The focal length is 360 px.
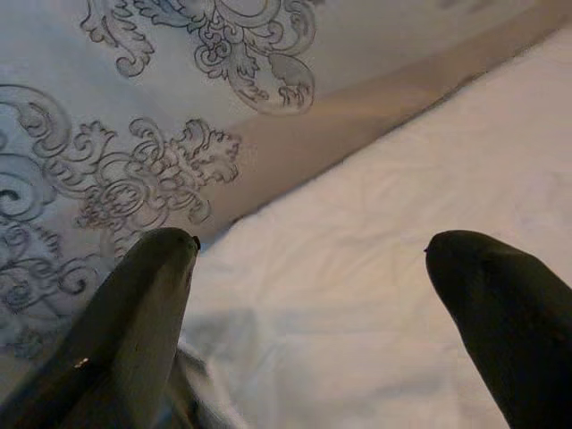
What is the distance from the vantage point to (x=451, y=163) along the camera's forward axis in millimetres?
390

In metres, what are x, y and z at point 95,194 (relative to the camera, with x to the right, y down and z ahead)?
(-0.160, -0.016, 0.305)

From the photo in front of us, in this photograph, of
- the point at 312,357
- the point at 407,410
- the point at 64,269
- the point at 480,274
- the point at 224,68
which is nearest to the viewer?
the point at 480,274

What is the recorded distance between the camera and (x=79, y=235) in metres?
0.301

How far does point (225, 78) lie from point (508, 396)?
13.90 inches

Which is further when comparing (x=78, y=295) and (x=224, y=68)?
(x=224, y=68)

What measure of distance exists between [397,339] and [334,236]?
11.0 cm

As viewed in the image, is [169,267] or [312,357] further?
[312,357]

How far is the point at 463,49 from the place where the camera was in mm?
576

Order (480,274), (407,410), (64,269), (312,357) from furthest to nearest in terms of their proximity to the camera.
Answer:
(64,269) → (312,357) → (407,410) → (480,274)

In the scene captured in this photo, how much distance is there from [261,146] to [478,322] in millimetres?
329

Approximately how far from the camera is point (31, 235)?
0.934ft

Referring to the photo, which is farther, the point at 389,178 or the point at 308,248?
the point at 389,178

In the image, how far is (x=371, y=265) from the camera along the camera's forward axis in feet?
0.969

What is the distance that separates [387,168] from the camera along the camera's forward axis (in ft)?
1.314

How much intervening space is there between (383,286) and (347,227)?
0.074 m

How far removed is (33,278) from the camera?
289 millimetres

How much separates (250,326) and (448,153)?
290 millimetres

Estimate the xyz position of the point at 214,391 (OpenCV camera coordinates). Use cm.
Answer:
(-5.4, 13.8, 28.1)

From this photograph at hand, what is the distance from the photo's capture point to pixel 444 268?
95 millimetres

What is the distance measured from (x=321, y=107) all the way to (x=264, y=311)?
25.5 centimetres

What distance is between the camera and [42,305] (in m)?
0.297

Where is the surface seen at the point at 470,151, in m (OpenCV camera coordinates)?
(0.208, -0.068, 0.403)
